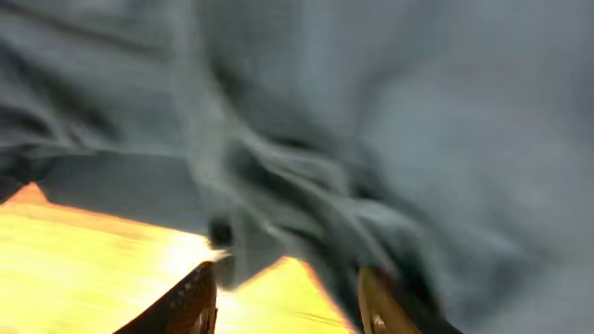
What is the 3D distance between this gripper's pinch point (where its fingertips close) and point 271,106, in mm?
68

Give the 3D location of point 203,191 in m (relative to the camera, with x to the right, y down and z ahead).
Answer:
(-0.051, 0.014, 0.170)

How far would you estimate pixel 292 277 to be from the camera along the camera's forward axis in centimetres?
19.0

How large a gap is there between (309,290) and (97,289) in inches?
7.01

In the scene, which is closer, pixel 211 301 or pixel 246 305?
pixel 211 301

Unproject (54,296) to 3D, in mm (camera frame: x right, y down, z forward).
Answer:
(-208, 113, 259)

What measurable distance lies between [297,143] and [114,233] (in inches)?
6.80

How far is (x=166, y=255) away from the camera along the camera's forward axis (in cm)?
21.1

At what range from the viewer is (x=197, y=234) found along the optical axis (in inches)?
7.19

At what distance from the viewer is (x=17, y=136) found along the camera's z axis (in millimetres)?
137

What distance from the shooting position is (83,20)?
134 mm

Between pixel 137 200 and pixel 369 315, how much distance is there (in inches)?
6.29

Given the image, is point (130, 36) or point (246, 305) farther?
point (246, 305)

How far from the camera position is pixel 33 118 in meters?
0.136

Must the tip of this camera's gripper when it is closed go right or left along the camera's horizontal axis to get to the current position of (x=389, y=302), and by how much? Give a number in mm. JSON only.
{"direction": "right", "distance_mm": 22}

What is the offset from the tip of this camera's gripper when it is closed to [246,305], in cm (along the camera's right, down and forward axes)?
(-3.3, 6.1, 11.2)

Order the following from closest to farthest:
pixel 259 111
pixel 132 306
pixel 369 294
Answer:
pixel 369 294
pixel 259 111
pixel 132 306

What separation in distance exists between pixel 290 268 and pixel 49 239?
0.655ft

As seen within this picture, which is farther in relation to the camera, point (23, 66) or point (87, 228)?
point (87, 228)

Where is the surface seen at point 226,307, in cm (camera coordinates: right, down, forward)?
(-4.8, 10.0, 21.2)

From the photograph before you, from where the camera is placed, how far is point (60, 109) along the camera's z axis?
134mm

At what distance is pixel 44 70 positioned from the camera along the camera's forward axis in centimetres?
13.2

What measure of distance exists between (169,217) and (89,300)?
138mm

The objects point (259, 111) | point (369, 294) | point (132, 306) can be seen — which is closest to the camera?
point (369, 294)

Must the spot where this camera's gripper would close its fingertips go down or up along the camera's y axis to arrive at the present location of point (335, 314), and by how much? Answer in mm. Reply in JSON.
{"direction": "down", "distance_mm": 59}

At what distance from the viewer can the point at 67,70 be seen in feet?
0.434

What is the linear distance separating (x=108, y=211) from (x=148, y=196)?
1.31 inches
